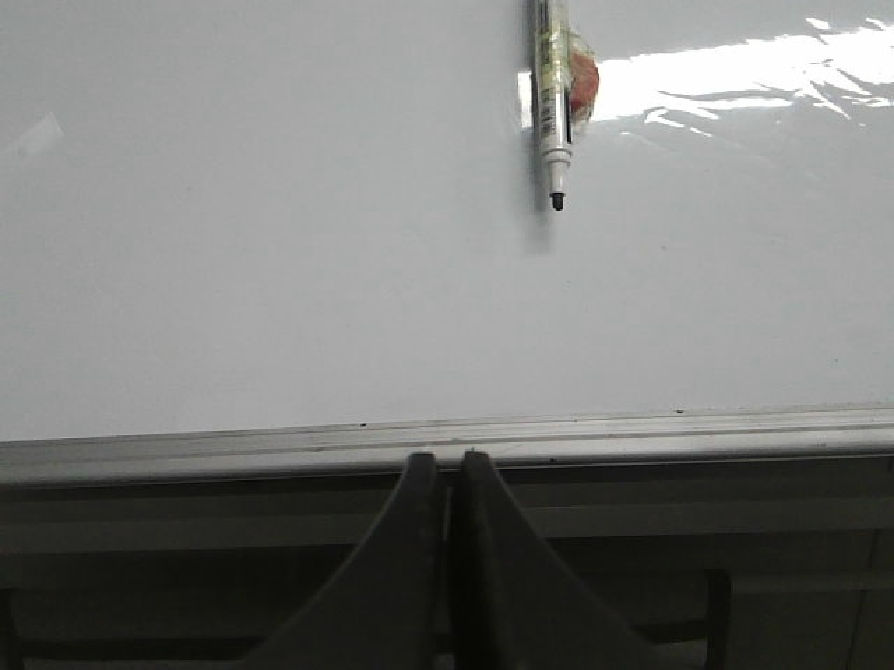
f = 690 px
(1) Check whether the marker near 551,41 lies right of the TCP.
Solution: Yes
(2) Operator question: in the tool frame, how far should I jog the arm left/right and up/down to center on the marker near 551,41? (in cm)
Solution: Move 5.2 cm right and 7.5 cm up.
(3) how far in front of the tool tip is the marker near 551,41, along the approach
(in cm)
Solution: The marker near 551,41: 24.6 cm.
